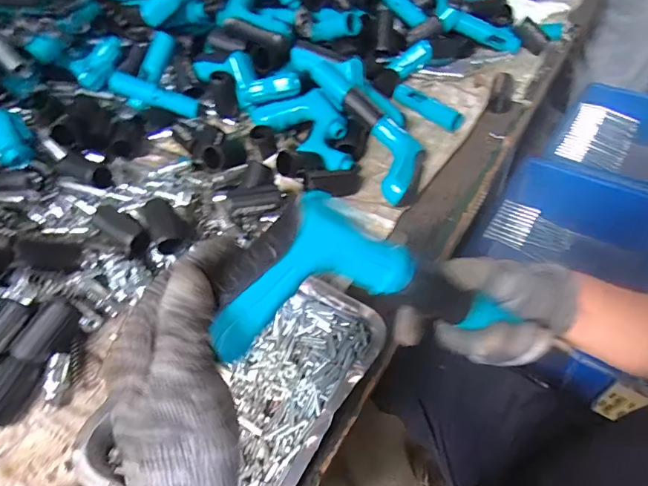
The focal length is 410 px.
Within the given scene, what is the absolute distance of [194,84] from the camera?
2.289 feet

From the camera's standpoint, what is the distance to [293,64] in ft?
2.147

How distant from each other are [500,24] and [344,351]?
668 mm

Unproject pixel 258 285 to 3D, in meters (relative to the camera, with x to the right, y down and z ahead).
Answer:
(-0.034, 0.023, 0.223)

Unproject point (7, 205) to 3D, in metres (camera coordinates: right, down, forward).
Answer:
(-0.394, -0.045, 0.564)

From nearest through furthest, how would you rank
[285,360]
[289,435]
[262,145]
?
[289,435] → [285,360] → [262,145]

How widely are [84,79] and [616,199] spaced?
3.131 feet

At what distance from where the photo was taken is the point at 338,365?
1.286 ft

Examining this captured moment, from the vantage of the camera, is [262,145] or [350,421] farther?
[262,145]

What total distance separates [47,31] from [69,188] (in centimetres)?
23.2

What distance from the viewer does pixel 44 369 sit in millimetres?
429

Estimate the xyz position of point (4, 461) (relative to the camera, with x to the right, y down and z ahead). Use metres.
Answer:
(-0.289, 0.200, 0.390)

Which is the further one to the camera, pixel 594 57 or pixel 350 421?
pixel 594 57

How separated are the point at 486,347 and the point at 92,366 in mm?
393

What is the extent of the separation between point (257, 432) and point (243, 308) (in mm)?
202

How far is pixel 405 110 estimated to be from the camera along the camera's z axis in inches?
26.23

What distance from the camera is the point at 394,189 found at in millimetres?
528

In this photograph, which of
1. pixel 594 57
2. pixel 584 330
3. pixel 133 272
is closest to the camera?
pixel 584 330

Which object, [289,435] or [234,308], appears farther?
[289,435]

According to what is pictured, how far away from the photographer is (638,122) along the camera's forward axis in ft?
2.948

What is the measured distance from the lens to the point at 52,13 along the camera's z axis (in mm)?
646

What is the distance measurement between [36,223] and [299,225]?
496mm

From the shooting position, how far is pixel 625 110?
950 millimetres
